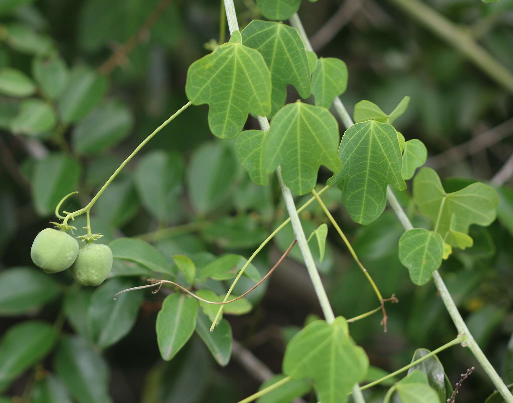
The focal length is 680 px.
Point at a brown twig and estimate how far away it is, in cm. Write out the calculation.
Pixel: (198, 298)
Edge pixels: (114, 298), (286, 256)
Apparent span = sqrt((286 - 114)^2 + (298 - 256)^2) = 177 px
Physical span ≈ 11.7 cm
Depth = focal length * physical span / apparent span = 680 * 11.7 / 177 = 44.9 cm
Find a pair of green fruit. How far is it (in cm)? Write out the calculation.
Pixel: (71, 256)
Edge pixels: (32, 243), (110, 269)
Apparent span = sqrt((110 - 32)^2 + (269 - 243)^2) = 82 px
Physical span ≈ 5.0 cm
Depth = focal length * physical span / apparent span = 680 * 5.0 / 82 = 41.5 cm
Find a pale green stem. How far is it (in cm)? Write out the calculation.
Pixel: (123, 166)
Edge pixels: (66, 224), (189, 101)
Apparent span = sqrt((189 - 66)^2 + (224 - 101)^2) = 174 px
Physical span ≈ 10.6 cm
Depth = focal length * physical span / apparent span = 680 * 10.6 / 174 = 41.4 cm
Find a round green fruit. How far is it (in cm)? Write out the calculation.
Pixel: (54, 250)
Edge pixels: (30, 252), (78, 249)
Apparent span = sqrt((78 - 30)^2 + (252 - 249)^2) = 48 px
Physical span ≈ 2.8 cm
Depth = focal length * physical span / apparent span = 680 * 2.8 / 48 = 39.7 cm
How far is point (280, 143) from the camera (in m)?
0.407
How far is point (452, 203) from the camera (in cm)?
49.4
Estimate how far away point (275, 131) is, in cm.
40.4
